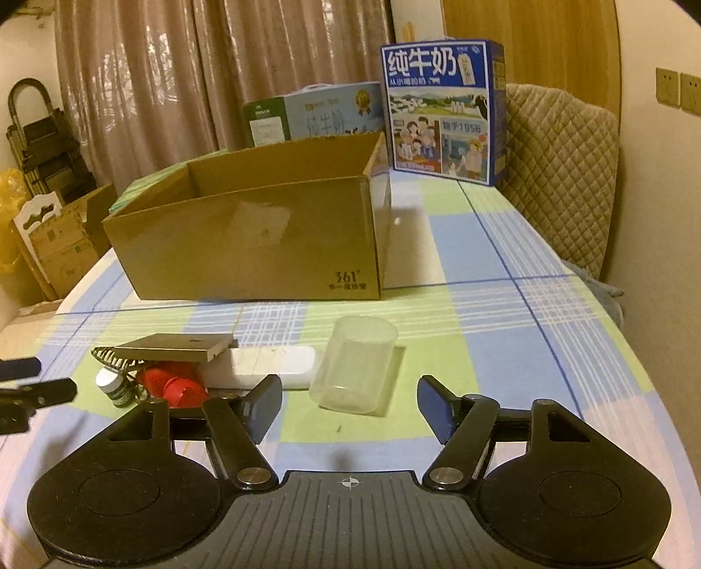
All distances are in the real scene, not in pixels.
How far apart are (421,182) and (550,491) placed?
24.25 inches

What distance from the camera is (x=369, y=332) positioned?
29.0 cm

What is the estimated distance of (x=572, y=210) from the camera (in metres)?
0.640

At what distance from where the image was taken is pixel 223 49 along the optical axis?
1.081 meters

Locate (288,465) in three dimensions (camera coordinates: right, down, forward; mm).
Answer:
(-41, 110, 199)

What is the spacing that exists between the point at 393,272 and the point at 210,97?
54.77 inches

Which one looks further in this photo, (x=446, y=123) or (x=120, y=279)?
(x=446, y=123)

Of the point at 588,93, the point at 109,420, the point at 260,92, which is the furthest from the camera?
the point at 260,92

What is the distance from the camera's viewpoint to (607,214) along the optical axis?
0.623 meters

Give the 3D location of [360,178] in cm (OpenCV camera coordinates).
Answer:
(0.9, -10.0, 25.1)

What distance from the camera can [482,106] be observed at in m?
0.457

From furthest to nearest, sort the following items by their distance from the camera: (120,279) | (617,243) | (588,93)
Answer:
(617,243) > (588,93) > (120,279)

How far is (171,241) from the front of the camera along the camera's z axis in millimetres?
318

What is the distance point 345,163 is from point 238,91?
120.0 cm

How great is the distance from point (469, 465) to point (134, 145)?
1.944 meters

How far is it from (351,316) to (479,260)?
0.560 ft

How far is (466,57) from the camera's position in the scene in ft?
1.355

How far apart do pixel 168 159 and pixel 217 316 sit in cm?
155.4

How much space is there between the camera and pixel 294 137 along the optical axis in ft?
1.583

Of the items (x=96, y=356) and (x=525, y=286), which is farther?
(x=525, y=286)

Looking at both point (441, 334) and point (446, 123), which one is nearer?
point (441, 334)

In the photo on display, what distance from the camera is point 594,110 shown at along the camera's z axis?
19.76 inches

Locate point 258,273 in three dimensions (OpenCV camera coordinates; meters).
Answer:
(-0.094, -0.031, 0.329)
